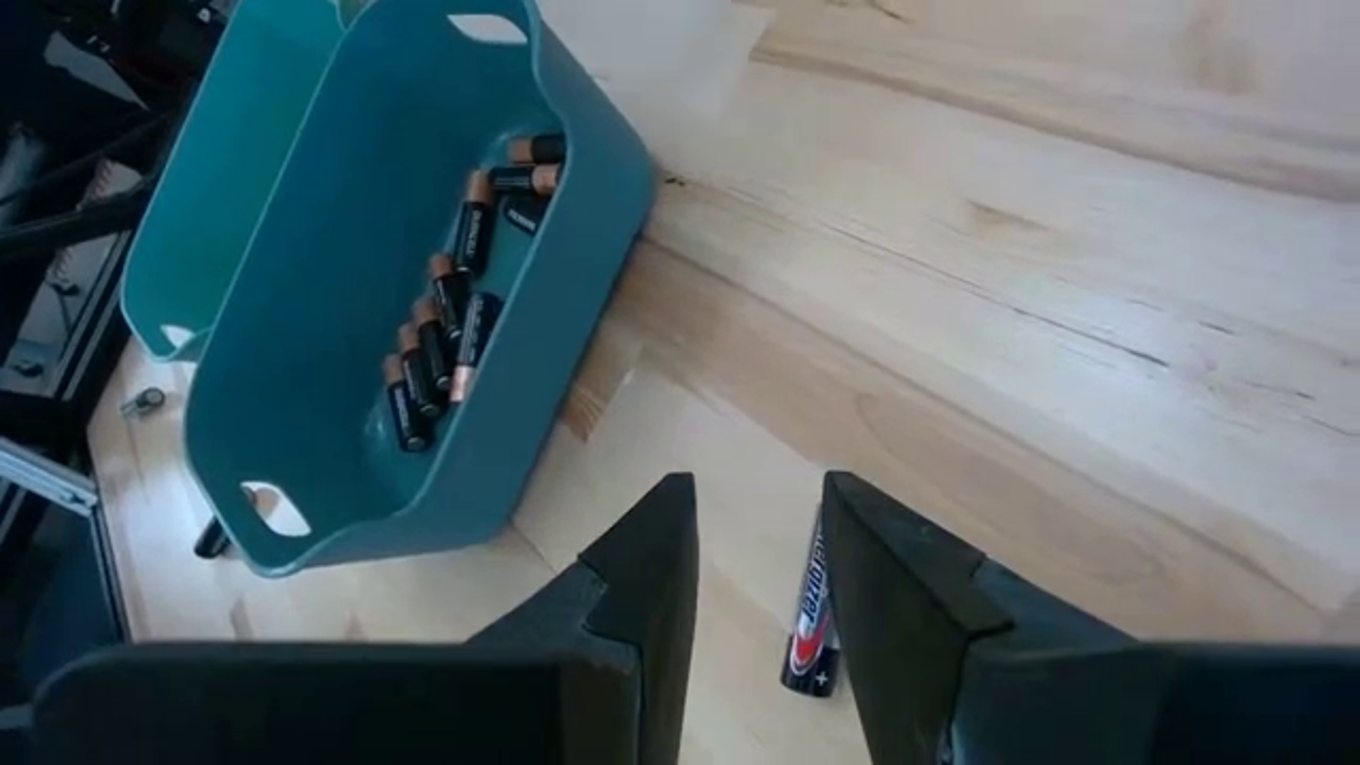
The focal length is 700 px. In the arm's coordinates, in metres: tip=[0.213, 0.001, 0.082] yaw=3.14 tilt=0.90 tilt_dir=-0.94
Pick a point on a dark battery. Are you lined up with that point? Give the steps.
Dark battery: pixel (810, 670)
Going straight down, the gripper lands at: (937, 551)
Offset right in the picture ≈ -0.031 m
Offset up in the picture ≈ -0.029 m
Picture right, in the arm's axes = (cos(yaw), sin(yaw)) = (cos(3.14), sin(3.14)) = (-1.000, 0.002)
Picture up, in the arm's axes = (-sin(yaw), cos(yaw)) = (-0.002, -1.000)
Move = offset right × picture right + offset up × picture up = -0.031 × (-1.000, 0.002) + (-0.029) × (-0.002, -1.000) = (0.031, 0.029) m
New position = tip + move = (0.213, 0.001) + (0.031, 0.029) = (0.244, 0.030) m
Length of the move = √(0.031² + 0.029²) = 0.042 m
Lined up (within 0.02 m)? 0.042 ≥ 0.02, so no
